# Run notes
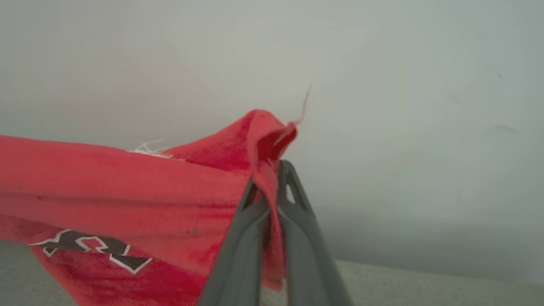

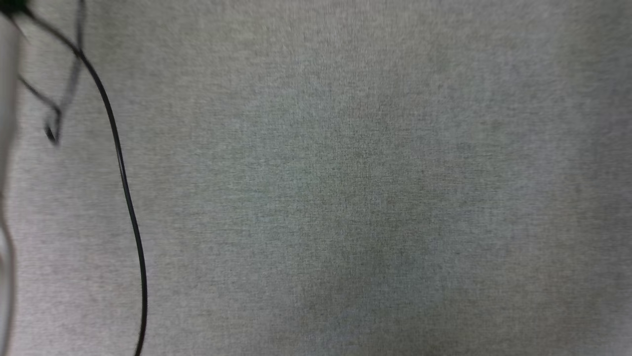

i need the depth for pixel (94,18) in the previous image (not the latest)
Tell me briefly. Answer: Approximately 23 centimeters.
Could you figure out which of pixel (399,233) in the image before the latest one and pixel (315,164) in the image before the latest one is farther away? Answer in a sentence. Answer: Pixel (399,233) in the image before the latest one is further.
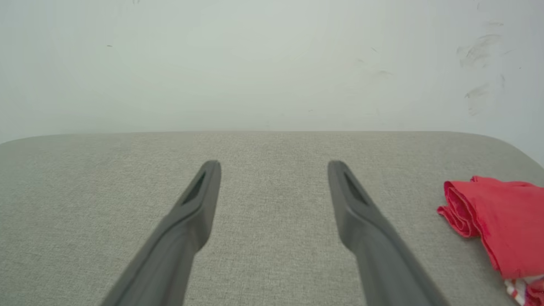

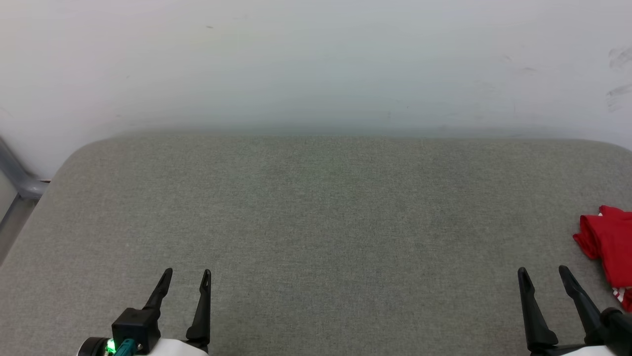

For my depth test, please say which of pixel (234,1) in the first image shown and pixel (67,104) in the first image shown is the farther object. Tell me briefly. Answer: Pixel (67,104) in the first image shown.
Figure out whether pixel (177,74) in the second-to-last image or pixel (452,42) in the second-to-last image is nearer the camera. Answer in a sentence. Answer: Pixel (452,42) in the second-to-last image is nearer.
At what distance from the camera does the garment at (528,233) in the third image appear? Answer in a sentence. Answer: I'd say 23 centimeters.
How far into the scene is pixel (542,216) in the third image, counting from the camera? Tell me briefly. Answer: 25 centimeters.
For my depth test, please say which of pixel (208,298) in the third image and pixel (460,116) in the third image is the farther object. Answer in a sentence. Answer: It would be pixel (460,116) in the third image.
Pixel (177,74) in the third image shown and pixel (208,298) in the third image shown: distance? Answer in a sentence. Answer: That's roughly 57 centimeters.
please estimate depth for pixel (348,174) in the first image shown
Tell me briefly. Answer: 31 centimeters.
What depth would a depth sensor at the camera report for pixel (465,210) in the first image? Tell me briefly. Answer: Approximately 32 centimeters.
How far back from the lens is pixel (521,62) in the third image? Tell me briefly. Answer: Estimated at 55 centimeters.
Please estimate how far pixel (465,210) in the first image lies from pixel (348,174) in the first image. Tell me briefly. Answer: About 15 centimeters apart.
